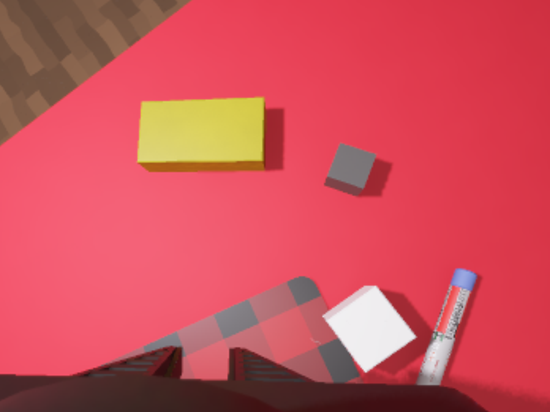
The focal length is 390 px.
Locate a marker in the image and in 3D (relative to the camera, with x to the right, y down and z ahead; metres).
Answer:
[446, 327], at (0.103, 0.077, 0.255)

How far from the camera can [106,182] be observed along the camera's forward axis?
0.291 metres

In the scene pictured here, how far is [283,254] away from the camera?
277mm

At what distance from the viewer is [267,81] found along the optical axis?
304 mm

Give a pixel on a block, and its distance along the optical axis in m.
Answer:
(369,327), 0.231 m

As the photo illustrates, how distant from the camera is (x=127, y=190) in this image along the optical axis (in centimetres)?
29.0

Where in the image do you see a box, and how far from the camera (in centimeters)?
(203, 134), 26.9 centimeters
